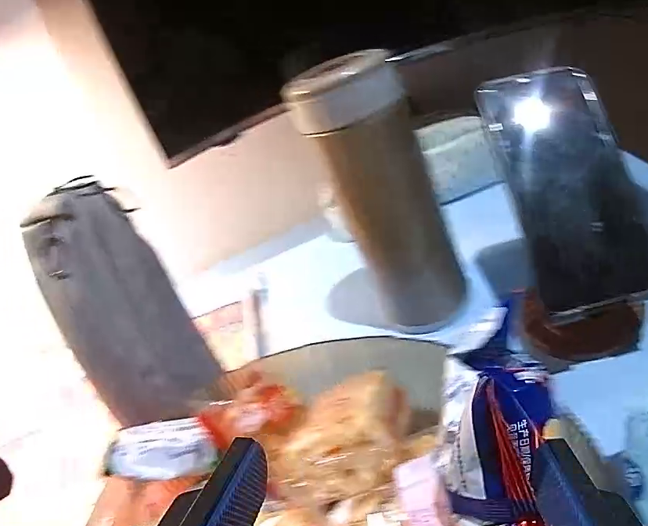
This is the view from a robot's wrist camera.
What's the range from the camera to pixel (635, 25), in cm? 48.1 cm, roughly.
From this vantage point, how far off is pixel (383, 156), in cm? About 28.2 cm from the camera.
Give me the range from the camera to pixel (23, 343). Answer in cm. It's about 55.3 cm away.
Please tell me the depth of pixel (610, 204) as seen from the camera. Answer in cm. 24.3 cm.
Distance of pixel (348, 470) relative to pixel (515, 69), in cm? The distance is about 50.1 cm.
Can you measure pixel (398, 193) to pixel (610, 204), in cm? I'd say 13.0 cm.
